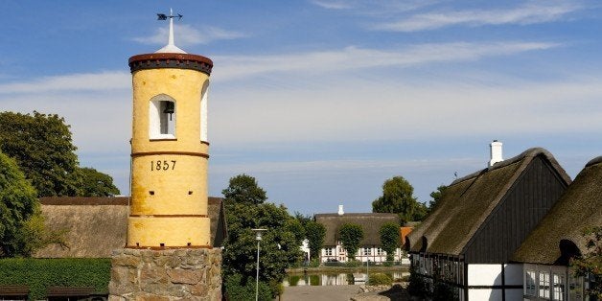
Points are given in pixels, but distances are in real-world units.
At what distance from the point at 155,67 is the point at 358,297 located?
960 inches

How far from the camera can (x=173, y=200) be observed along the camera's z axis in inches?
759

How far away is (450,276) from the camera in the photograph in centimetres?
3044

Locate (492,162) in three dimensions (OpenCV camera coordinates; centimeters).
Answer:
(864, 54, 3519)

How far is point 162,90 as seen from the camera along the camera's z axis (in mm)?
19531

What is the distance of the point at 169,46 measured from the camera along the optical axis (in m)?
19.9

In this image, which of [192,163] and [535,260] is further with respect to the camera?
[535,260]

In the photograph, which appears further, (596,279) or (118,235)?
(118,235)

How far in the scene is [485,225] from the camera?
27.1 m

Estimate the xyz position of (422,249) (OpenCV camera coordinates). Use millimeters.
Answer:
(5666, 4636, 36375)

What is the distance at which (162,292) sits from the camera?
62.3ft

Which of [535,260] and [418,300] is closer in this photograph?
[535,260]

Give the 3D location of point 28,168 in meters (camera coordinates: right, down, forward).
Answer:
(-19.90, 1.29, 56.81)

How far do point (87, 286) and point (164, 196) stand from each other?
21.8 meters

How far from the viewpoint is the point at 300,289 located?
51.8m

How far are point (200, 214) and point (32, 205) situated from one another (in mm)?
26568

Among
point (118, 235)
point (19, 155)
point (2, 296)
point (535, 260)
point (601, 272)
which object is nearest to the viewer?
point (601, 272)

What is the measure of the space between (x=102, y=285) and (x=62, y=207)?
1005 centimetres

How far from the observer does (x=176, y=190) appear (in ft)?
63.4

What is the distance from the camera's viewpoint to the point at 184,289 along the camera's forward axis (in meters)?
19.0

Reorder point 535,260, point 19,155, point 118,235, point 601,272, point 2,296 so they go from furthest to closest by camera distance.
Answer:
point 19,155 → point 118,235 → point 2,296 → point 535,260 → point 601,272

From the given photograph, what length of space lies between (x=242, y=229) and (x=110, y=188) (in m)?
35.5

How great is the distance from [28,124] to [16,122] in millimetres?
862
